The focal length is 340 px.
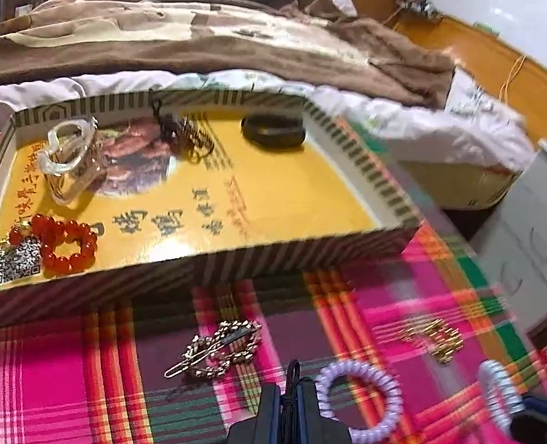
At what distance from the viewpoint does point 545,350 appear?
0.71 m

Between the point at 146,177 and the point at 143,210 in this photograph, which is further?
the point at 146,177

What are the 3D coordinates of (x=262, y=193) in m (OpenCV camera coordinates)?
(-0.009, -0.024, 0.278)

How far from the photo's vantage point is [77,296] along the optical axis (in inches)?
6.26

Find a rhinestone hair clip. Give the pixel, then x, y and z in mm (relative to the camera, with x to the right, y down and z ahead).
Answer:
(220,351), at (-29, 68, 171)

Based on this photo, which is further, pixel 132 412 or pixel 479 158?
pixel 479 158

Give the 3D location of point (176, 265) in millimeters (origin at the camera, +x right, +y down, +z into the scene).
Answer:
(-51, 22, 174)

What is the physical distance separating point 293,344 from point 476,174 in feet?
3.04

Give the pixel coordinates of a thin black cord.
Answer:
[292, 387]

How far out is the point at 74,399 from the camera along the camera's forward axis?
5.19 inches

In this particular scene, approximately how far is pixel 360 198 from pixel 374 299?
117mm

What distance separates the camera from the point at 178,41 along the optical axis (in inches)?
29.43

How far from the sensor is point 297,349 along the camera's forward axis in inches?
7.26

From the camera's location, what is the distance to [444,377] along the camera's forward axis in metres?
0.19

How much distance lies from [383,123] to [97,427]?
2.487ft

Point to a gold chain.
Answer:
[434,340]

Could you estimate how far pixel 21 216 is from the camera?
206 millimetres

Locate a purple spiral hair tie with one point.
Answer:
[359,403]

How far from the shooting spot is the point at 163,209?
0.24m

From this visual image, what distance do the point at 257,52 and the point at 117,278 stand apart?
841 millimetres
